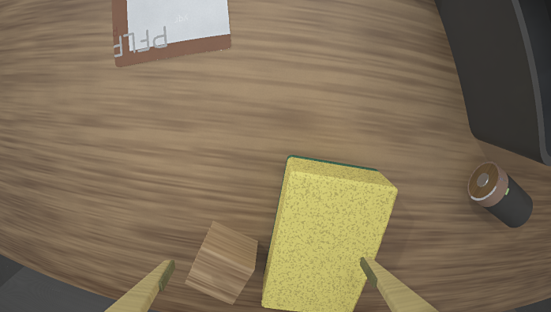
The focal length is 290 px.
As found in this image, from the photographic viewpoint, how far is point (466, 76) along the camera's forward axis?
172 mm

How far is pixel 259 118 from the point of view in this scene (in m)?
0.192

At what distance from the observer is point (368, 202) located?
0.164m

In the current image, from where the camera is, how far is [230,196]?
0.206 m

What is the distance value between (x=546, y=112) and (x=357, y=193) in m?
0.189

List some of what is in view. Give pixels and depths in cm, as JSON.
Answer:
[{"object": "sponge", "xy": [324, 234], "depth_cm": 16.9}, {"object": "battery", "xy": [500, 194], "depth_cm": 17.2}, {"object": "bin", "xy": [507, 53], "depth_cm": 12.2}, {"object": "card", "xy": [171, 20], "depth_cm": 17.5}, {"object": "block", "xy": [223, 263], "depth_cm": 17.9}]

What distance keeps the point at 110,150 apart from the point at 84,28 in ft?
0.318

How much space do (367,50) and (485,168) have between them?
13.0 centimetres

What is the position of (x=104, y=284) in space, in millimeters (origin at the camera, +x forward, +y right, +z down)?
(232, -163, 125)

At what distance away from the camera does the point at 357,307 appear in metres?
0.234

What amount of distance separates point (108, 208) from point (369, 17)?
0.798 ft

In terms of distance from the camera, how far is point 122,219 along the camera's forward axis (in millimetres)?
213

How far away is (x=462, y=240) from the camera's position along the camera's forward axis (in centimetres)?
21.8

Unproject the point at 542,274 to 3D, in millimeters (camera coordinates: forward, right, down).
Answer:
(236, 329, 149)

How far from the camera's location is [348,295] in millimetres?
182
